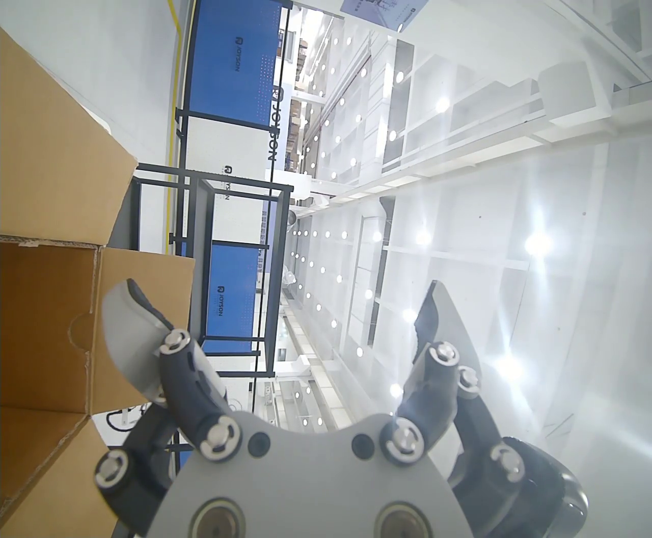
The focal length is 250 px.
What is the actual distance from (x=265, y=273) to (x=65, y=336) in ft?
9.851

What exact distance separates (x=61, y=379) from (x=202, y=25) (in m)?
3.638

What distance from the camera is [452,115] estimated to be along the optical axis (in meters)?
3.731

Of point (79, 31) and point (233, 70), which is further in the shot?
point (233, 70)

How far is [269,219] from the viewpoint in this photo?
10.046ft

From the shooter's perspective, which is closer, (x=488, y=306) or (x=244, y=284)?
(x=244, y=284)

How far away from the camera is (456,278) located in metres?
4.071

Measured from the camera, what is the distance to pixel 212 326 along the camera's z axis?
3129 millimetres

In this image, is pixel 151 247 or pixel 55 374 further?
pixel 151 247

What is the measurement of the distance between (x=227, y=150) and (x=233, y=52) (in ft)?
3.421

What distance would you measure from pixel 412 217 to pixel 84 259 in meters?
5.029

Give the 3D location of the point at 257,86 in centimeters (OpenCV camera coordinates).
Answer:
(-61.2, -213.6, 270.8)

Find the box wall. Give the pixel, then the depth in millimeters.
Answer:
(45, 317), 265 millimeters

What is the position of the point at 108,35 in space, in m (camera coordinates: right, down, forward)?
(-1.190, -1.398, 1.257)

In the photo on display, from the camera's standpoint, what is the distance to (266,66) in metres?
2.679

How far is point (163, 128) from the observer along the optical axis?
231.0 cm

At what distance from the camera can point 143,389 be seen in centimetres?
7.9

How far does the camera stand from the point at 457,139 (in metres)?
3.811
